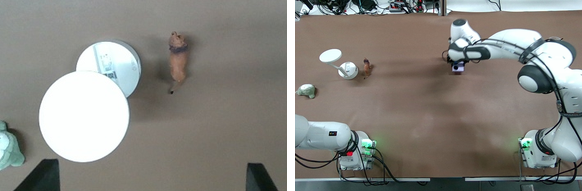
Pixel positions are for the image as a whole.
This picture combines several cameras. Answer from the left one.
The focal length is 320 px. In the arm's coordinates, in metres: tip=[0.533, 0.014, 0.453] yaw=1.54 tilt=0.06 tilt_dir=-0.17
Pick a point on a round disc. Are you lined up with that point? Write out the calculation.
Round disc: pixel (84, 116)
Going straight down, the gripper lands at: (169, 59)
Offset right in the picture ~ -0.107 m
Offset up in the picture ~ -0.043 m
Picture right, in the arm's axes = (cos(yaw), sin(yaw)) = (cos(1.54), sin(1.54)) = (0.031, 1.000)
Picture up, in the arm's axes = (-sin(yaw), cos(yaw)) = (-1.000, 0.031)
Move = offset right * picture right + offset up * picture up = -0.107 * (0.031, 1.000) + (-0.043) * (-1.000, 0.031) = (0.040, -0.108) m
Goal = tip + move = (0.533, 0.014) + (0.040, -0.108) = (0.573, -0.094) m
Distance to move = sqrt(0.040**2 + (-0.108)**2) = 0.115 m
Lined up (within 0.02 m)? 0.115 >= 0.02, so no
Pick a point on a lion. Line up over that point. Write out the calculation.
Lion: pixel (177, 61)
Going straight down, the gripper lands at: (169, 59)
Offset right in the picture ~ 0.015 m
Offset up in the picture ~ 0.002 m
Picture right, in the arm's axes = (cos(yaw), sin(yaw)) = (cos(1.54), sin(1.54)) = (0.031, 1.000)
Picture up, in the arm's axes = (-sin(yaw), cos(yaw)) = (-1.000, 0.031)
Move = offset right * picture right + offset up * picture up = 0.015 * (0.031, 1.000) + 0.002 * (-1.000, 0.031) = (-0.002, 0.015) m
Goal = tip + move = (0.533, 0.014) + (-0.002, 0.015) = (0.531, 0.029) m
Distance to move = sqrt((-0.002)**2 + 0.015**2) = 0.015 m
Already lined up (within 0.02 m)? 0.015 < 0.02, so yes
